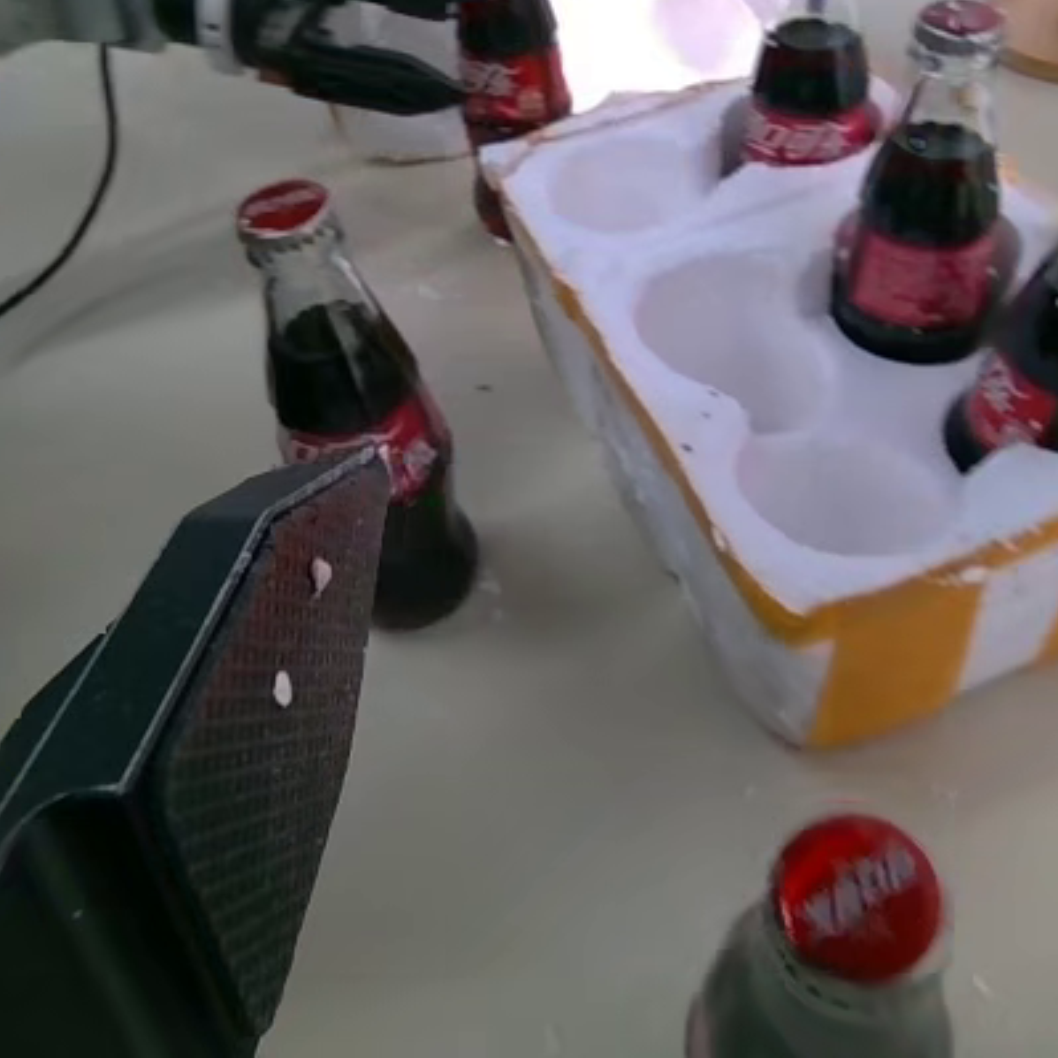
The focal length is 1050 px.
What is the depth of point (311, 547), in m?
0.081
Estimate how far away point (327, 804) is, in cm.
8.1
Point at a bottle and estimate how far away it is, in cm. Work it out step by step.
Pixel: (346, 388)
Opposite edges: (280, 437), (417, 373)
Span in pixels = √((417 - 280)² + (437 - 373)²) = 151 px
True span ≈ 4.8 cm
Depth = focal length · true span / span in pixels = 1050 · 4.8 / 151 = 33.4 cm
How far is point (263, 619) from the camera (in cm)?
7.1
